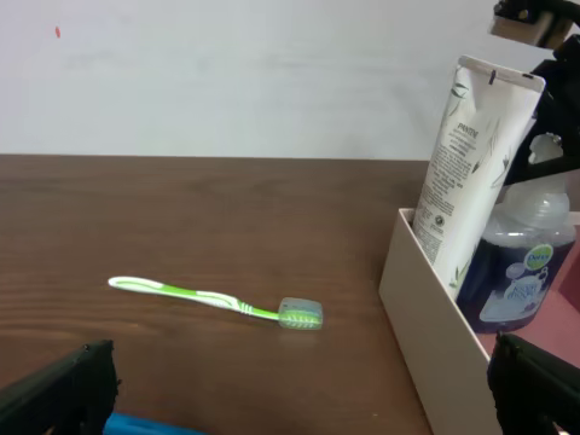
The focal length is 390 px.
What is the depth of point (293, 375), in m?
0.286
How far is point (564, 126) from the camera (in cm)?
23.0
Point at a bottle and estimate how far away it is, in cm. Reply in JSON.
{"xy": [527, 241], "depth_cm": 28.3}
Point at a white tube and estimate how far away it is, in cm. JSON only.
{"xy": [494, 92], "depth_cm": 23.6}
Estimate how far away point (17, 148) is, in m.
0.563
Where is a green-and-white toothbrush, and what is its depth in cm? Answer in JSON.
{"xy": [299, 315], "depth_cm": 31.9}
